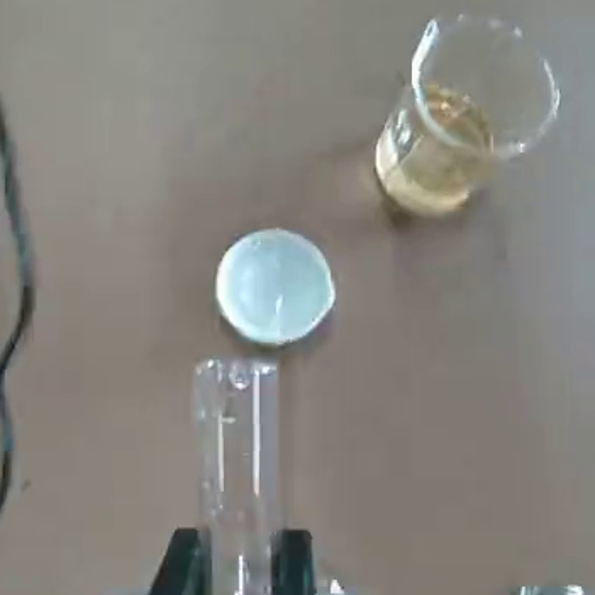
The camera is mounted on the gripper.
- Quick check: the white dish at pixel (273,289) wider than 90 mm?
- No
